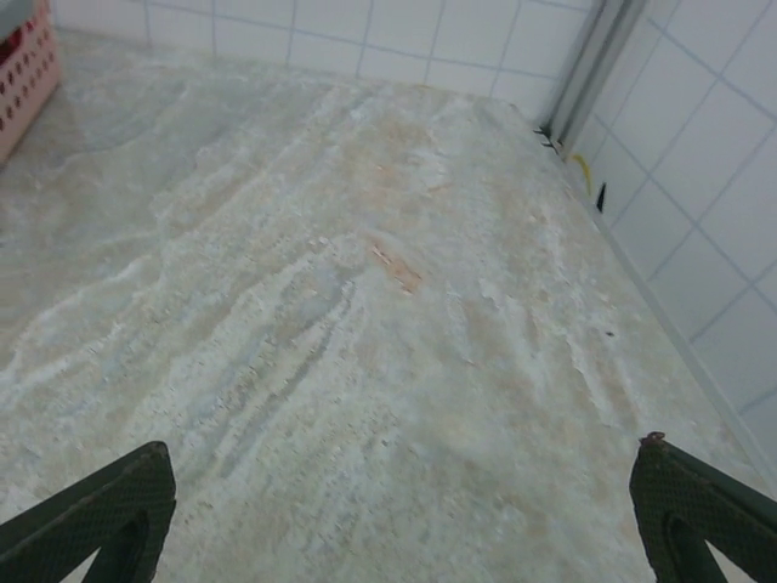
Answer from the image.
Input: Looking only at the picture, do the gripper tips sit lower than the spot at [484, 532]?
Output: no
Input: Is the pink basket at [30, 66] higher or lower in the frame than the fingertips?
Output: higher
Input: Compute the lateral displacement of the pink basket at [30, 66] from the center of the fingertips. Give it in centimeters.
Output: 25.1 to the left
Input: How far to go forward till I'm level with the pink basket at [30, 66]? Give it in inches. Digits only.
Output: 11.3
